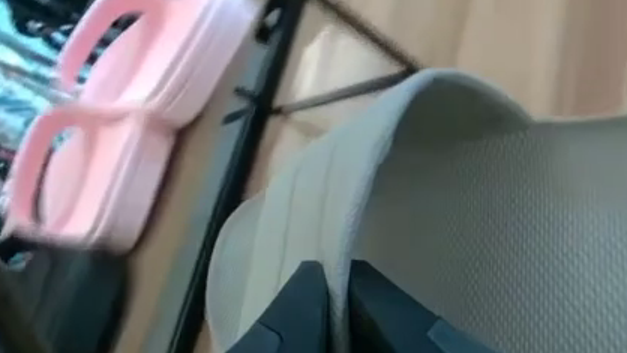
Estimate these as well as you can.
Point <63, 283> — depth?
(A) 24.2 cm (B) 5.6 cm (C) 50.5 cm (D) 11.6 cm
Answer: (A)
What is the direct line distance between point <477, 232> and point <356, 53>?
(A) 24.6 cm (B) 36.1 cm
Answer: (B)
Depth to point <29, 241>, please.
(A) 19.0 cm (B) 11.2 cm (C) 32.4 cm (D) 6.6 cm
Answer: (C)
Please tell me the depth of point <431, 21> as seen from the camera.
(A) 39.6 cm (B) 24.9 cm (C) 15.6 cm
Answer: (A)
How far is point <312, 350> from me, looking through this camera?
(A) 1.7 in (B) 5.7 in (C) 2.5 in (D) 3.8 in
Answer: (C)
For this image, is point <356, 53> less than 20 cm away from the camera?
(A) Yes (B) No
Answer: (B)
